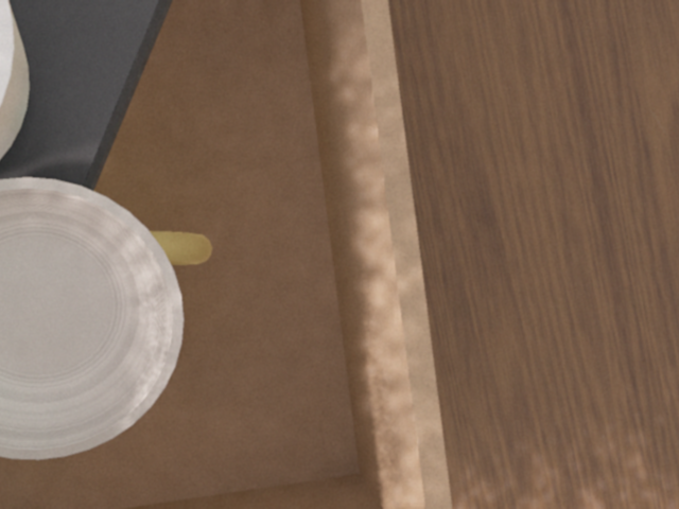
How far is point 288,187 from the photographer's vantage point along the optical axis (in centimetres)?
45.0

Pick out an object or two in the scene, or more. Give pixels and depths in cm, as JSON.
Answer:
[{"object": "bowl", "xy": [39, 318], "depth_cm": 33.7}]

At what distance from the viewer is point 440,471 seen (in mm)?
284

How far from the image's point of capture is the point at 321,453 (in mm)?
448

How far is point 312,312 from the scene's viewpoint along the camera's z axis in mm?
449

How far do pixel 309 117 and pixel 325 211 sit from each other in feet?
0.123

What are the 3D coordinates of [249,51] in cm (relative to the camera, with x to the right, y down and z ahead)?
(-3.5, -7.9, 45.0)

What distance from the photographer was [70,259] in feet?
1.095

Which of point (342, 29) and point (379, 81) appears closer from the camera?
point (379, 81)

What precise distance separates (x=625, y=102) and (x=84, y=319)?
24.4cm

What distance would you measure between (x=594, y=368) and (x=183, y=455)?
0.167 meters

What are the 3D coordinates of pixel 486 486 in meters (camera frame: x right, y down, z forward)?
(0.059, 0.092, 0.458)

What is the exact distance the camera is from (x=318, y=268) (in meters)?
0.450

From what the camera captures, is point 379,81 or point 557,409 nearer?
point 379,81

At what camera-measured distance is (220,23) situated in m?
0.449

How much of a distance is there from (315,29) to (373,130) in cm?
12.5

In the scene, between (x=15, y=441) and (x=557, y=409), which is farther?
(x=557, y=409)

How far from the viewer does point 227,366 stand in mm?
446
